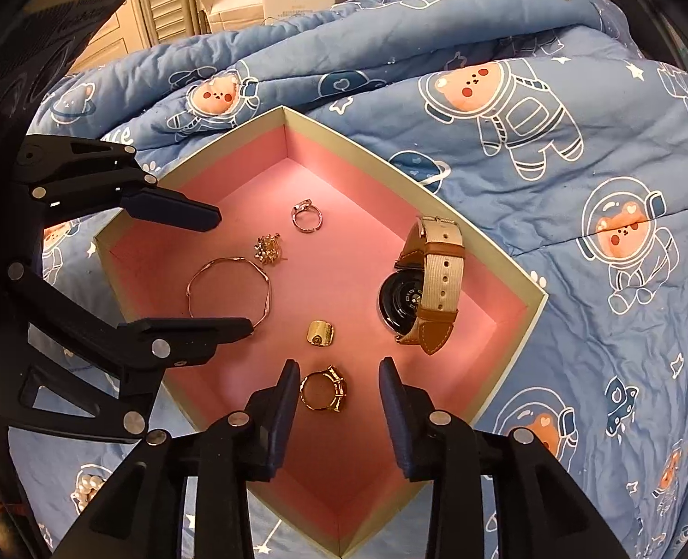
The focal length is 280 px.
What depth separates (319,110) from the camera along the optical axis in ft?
0.68

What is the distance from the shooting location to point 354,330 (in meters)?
0.15

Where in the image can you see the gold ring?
[325,390]

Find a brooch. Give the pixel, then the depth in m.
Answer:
(267,251), 0.161 m

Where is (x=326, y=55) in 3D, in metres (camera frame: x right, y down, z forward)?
(-0.012, -0.167, 0.161)

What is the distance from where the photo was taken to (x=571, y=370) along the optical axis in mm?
142

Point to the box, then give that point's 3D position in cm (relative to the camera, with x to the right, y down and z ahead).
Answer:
[537,300], at (9.6, 0.9, 11.6)

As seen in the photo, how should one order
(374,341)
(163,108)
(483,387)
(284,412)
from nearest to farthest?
(284,412)
(483,387)
(374,341)
(163,108)

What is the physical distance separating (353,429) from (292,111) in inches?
7.64

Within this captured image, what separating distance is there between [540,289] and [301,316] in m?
0.13

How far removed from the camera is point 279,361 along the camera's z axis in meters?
0.14

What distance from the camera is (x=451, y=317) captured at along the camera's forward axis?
11.2 cm

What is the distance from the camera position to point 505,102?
0.13m

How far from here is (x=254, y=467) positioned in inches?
2.27

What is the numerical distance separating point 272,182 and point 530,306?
18.4 cm

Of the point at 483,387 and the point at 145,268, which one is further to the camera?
the point at 145,268

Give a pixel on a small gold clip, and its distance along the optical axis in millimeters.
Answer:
(320, 334), 146 millimeters

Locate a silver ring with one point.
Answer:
[307,216]

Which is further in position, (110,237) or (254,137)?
(254,137)

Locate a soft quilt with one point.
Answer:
(572, 121)

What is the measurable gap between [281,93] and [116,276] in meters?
0.17

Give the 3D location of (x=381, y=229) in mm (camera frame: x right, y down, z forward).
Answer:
(24, -32, 180)

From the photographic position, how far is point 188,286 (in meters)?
0.15
